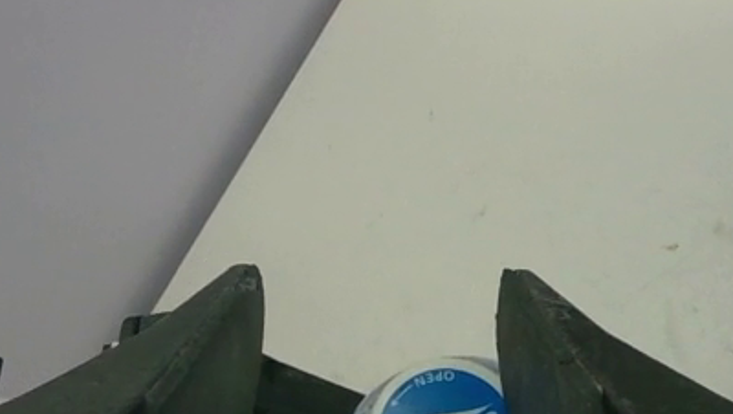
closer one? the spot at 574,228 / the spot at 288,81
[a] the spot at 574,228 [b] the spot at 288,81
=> [a]
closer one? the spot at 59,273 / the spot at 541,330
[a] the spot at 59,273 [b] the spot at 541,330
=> [b]
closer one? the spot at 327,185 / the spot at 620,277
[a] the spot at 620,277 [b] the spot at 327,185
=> [a]
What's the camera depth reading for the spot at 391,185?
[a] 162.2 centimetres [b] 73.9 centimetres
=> [b]
